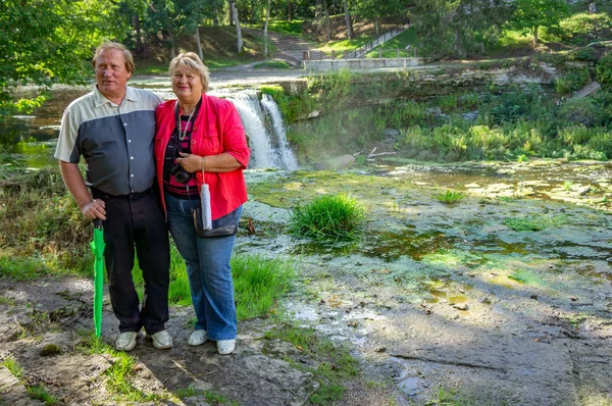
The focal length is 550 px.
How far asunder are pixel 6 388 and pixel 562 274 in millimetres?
4538

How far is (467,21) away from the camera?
23688mm

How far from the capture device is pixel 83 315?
13.1ft

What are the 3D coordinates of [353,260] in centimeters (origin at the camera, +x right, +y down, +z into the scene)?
(48, 58, 555)

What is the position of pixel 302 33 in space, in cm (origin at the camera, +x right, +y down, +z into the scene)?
(-28, -1325, 4303)

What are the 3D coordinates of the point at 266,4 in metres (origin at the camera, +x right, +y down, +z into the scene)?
(-2.67, -13.51, 37.56)

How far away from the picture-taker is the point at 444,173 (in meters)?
12.3

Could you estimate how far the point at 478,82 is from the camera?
62.5 ft

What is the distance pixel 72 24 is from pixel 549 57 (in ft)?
53.4

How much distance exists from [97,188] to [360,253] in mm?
3142

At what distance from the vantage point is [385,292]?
4715 mm

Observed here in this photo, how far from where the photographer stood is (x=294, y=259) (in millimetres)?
5559

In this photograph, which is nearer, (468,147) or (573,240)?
(573,240)

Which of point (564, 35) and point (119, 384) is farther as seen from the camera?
point (564, 35)

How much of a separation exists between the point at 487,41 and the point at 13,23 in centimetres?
2211

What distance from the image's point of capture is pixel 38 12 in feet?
24.2

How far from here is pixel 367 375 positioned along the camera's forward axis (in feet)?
11.0

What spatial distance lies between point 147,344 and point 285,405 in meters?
1.10

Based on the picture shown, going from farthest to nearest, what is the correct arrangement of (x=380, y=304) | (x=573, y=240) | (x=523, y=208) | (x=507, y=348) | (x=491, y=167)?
(x=491, y=167) → (x=523, y=208) → (x=573, y=240) → (x=380, y=304) → (x=507, y=348)

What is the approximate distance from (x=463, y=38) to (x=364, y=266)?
21273 millimetres

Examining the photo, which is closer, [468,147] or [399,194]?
[399,194]

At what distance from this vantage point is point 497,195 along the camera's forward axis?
31.4 ft

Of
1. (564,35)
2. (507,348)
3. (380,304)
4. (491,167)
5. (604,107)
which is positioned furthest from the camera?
(564,35)
